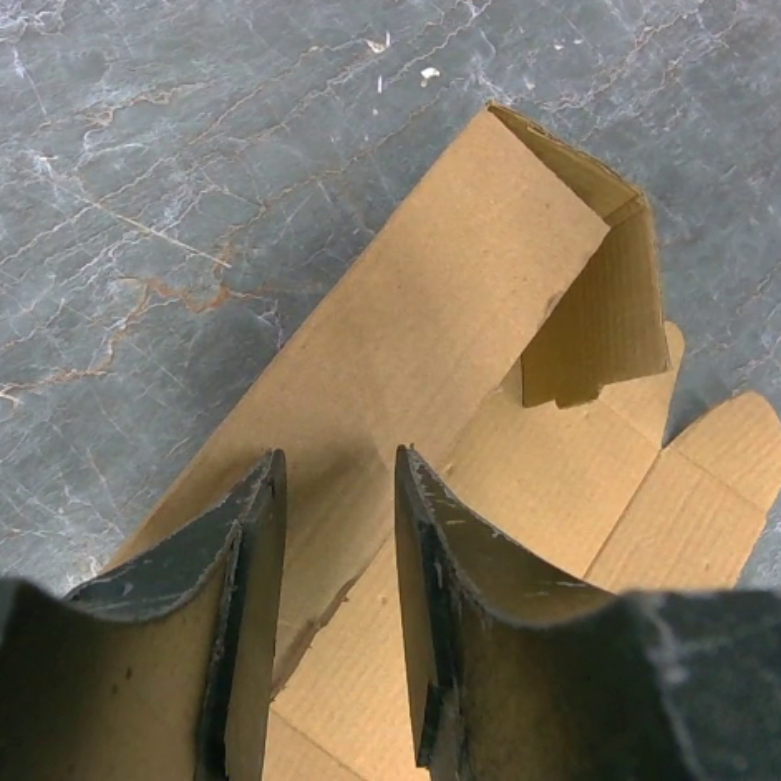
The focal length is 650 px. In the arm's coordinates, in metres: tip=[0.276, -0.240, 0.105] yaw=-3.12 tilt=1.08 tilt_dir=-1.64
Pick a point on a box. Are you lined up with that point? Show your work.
Box: pixel (468, 342)
Spot straight below the gripper: (333, 471)
Gap right in the image: about 0.035 m
Gap up in the image: about 0.033 m
Image right, in the arm's axes = (cos(yaw), sin(yaw)) = (cos(-3.12), sin(-3.12)) = (-1.000, -0.022)
Image up, in the arm's axes = (-sin(yaw), cos(yaw)) = (0.022, -1.000)
Move = gap right * image right + gap up * image up = 0.035 * (-1.000, -0.022) + 0.033 * (0.022, -1.000) = (-0.034, -0.034) m
New position = tip + move = (0.276, -0.240) + (-0.034, -0.034) = (0.242, -0.274) m
Length of the move = sqrt((-0.034)^2 + (-0.034)^2) = 0.048 m
Lined up (within 0.02 m)? 0.048 >= 0.02, so no
